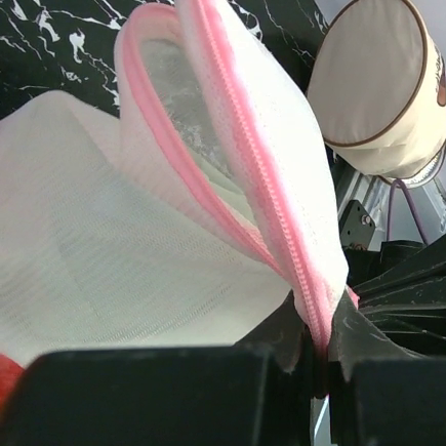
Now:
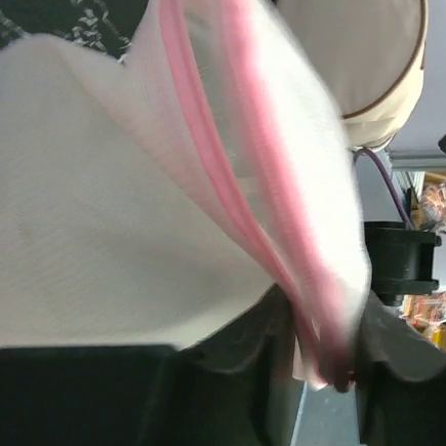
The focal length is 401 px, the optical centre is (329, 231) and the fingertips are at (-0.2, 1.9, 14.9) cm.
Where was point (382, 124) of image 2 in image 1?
[398, 150]
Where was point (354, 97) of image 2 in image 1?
[368, 126]
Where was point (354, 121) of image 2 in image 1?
[370, 147]
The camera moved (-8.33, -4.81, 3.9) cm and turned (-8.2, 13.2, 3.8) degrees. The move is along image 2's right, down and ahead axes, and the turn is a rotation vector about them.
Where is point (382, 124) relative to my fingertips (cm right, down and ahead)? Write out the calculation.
Same point in image 1: (398, 150)
Lens distortion: small
With the camera's turn undone = (398, 150) rotated by (8.2, -13.2, -3.8) degrees = (298, 88)
Parallax in x = 298 - 382 = -84 px
Pixels from centre = 298 - 329 = -31 px
Depth = (focal length × move right - pixels from centre × move ahead) / parallax = (401 × (-8.33) - (-31) × 3.9) / (-84) = (-3340.33 - (-120.9)) / (-84) = -3219.43 / (-84) = 38.3 cm
Right of the camera = (x - centre x) × depth / focal length = (382 - 329) × 38.3 / 401 = 5.1 cm
Down from the camera = (y - centre y) × depth / focal length = (124 - 231) × 38.3 / 401 = -10.2 cm
Offset = (right, down, depth) - fingertips = (5.1, -10.2, 38.3) - (-0.2, 1.9, 14.9) = (5.3, -12.1, 23.4) cm
Would closing now pinch that exact spot? no
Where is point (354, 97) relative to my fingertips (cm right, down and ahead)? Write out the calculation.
Same point in image 1: (368, 126)
Lens distortion: small
With the camera's turn undone = (368, 126) rotated by (8.2, -13.2, -3.8) degrees = (265, 61)
Parallax in x = 265 - 354 = -89 px
Pixels from centre = 265 - 329 = -64 px
Depth = (focal length × move right - pixels from centre × move ahead) / parallax = (401 × (-8.33) - (-64) × 3.9) / (-89) = (-3340.33 - (-249.6)) / (-89) = -3090.73 / (-89) = 34.7 cm
Right of the camera = (x - centre x) × depth / focal length = (354 - 329) × 34.7 / 401 = 2.2 cm
Down from the camera = (y - centre y) × depth / focal length = (97 - 231) × 34.7 / 401 = -11.6 cm
Offset = (right, down, depth) - fingertips = (2.2, -11.6, 34.7) - (-0.2, 1.9, 14.9) = (2.4, -13.5, 19.8) cm
Would closing now pinch that exact spot? no
